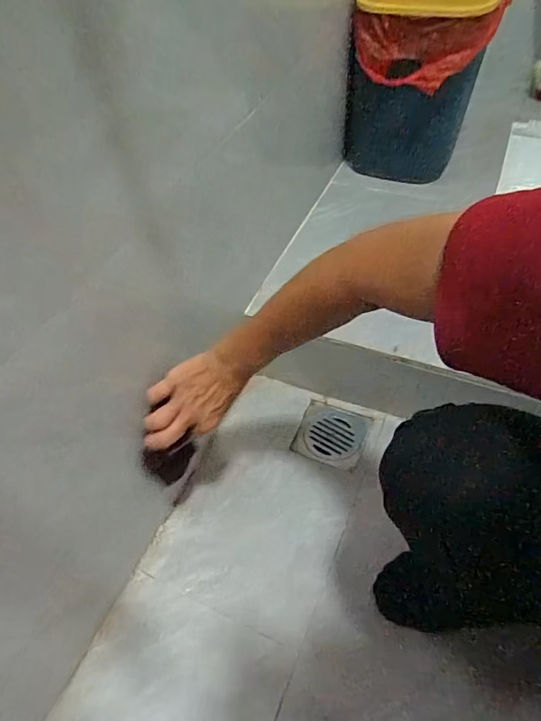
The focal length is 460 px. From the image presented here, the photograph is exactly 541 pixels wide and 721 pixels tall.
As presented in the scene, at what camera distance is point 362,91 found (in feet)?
2.826

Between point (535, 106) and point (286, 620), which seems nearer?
point (286, 620)

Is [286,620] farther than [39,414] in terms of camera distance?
Yes

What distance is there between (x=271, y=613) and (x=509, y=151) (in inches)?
40.06

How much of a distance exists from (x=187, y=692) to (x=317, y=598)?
18.5 centimetres

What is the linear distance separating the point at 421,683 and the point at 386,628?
0.202ft

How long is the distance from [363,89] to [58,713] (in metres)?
1.025

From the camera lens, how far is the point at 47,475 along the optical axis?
38.8cm

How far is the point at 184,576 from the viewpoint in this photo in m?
0.585

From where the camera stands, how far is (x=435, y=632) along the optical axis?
1.723 ft

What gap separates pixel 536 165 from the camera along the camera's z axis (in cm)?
105.6

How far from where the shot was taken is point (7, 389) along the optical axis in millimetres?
324

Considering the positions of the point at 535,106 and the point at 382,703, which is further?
the point at 535,106

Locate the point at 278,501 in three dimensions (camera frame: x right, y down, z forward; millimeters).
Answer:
(10, 205, 660)

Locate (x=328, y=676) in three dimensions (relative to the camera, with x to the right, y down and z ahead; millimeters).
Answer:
(65, 359, 509)

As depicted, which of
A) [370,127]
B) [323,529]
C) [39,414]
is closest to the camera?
[39,414]

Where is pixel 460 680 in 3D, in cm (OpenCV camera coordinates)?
(20.2, 34.3, 49.0)

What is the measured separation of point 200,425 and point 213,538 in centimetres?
20.3

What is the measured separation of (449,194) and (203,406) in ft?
2.340

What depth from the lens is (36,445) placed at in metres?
0.367

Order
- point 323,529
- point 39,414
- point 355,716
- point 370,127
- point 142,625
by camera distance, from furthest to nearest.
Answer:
point 370,127 → point 323,529 → point 142,625 → point 355,716 → point 39,414

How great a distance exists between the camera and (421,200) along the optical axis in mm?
951

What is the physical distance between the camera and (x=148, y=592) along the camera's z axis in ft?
1.873
